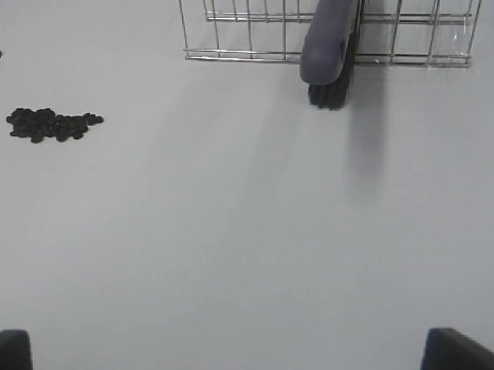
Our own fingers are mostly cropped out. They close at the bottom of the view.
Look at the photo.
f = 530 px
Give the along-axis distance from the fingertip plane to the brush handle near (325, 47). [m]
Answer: 0.268 m
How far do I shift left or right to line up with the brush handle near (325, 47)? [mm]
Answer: 71 mm right
